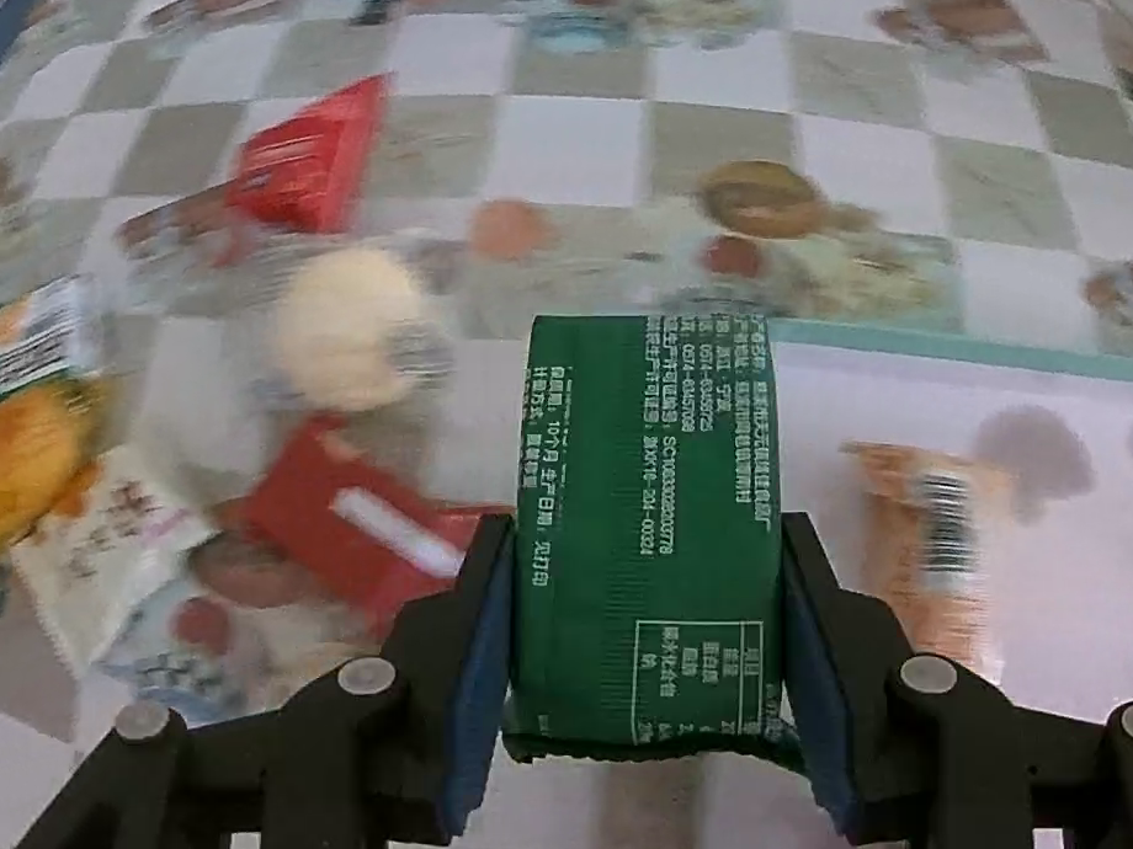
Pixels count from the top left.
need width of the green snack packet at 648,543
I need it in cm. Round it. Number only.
4
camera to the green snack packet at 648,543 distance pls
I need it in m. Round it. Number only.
0.11
